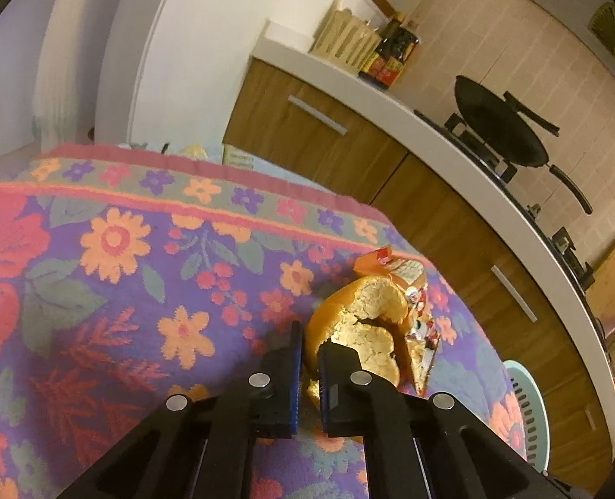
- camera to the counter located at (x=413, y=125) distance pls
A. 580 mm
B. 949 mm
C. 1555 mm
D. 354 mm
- D.
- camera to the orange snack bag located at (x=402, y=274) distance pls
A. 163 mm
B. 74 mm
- A.
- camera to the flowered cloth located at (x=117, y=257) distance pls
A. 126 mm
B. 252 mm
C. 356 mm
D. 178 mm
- A.
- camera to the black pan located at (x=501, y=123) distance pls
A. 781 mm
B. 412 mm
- B.
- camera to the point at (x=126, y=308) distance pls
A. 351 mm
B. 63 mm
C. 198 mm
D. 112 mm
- D.
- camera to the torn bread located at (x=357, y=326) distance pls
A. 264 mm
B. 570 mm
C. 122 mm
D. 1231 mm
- C.
